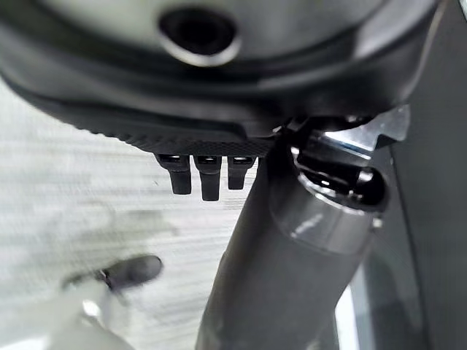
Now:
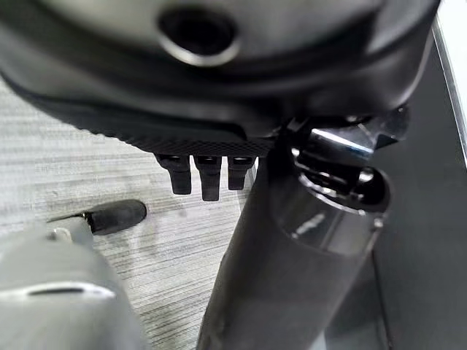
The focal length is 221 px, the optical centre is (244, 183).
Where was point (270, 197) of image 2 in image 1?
on the gripper
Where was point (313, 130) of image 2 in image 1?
moved
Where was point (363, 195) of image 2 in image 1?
on the gripper
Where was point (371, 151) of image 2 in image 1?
on the gripper
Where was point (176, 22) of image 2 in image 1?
on the gripper
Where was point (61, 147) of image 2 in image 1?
hidden
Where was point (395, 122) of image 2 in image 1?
on the gripper
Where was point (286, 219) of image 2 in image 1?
on the gripper
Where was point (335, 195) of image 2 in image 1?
on the gripper
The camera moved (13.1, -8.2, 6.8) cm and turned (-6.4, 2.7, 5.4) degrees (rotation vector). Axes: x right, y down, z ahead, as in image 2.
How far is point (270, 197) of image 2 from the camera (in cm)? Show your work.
In image 1: it moves with the camera, so can't triangulate
Estimated depth ~ 6.8 cm
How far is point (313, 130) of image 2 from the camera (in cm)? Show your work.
In image 1: it moved, so can't triangulate
Estimated depth ~ 6.3 cm
